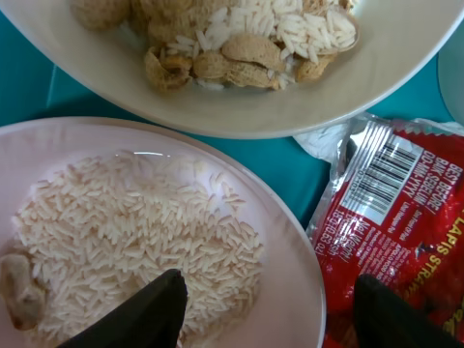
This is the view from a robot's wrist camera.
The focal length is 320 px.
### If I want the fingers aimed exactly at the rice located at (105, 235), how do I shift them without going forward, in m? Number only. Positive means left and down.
0.060, -0.002

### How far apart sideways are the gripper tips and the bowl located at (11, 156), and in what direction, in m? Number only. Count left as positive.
0.069

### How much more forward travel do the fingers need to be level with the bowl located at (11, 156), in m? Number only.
0.007

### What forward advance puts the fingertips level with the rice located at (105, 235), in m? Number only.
0.022

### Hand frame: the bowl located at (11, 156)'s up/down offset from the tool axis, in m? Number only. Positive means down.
-0.040

